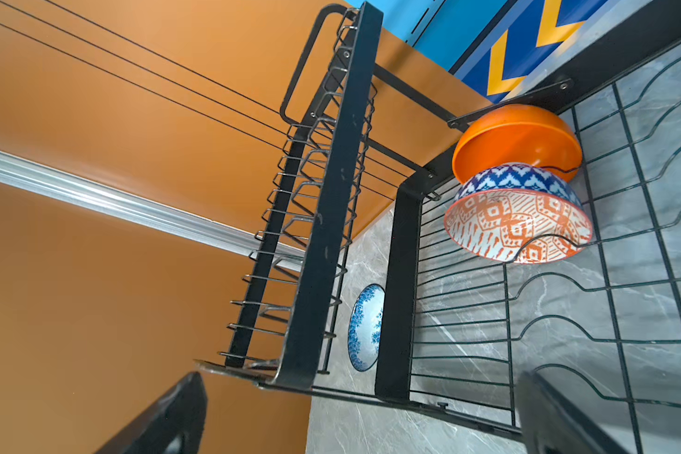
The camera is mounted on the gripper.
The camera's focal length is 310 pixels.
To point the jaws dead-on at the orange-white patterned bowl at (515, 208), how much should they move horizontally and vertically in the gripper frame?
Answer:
16.2 cm right; 5.6 cm down
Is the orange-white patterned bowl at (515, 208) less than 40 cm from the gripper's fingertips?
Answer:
yes
